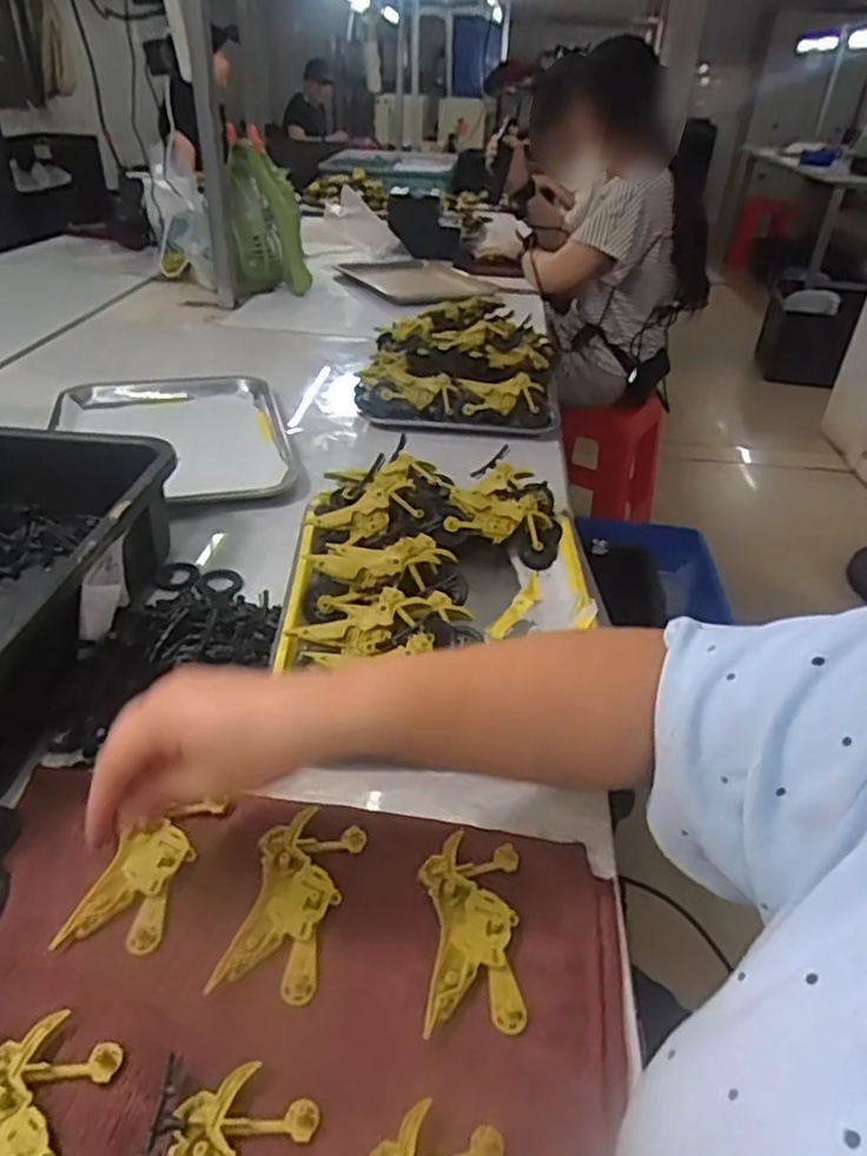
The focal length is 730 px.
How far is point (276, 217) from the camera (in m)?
1.342
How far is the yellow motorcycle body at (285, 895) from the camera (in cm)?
38.2
